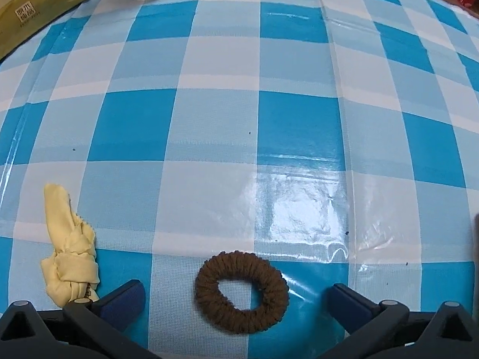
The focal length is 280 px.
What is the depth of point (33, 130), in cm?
17.3
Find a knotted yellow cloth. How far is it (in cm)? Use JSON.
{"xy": [70, 271], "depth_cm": 13.1}
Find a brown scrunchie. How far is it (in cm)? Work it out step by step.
Location: (238, 264)
Edges: (199, 271), (283, 314)
Span in the image = √((283 − 199)² + (314 − 271)²) = 94 px
Real span ≈ 4.9 cm
Depth = focal length × real span ÷ span in the image = 280 × 4.9 ÷ 94 = 14.6 cm
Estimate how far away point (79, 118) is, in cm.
17.5
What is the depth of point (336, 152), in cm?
17.1
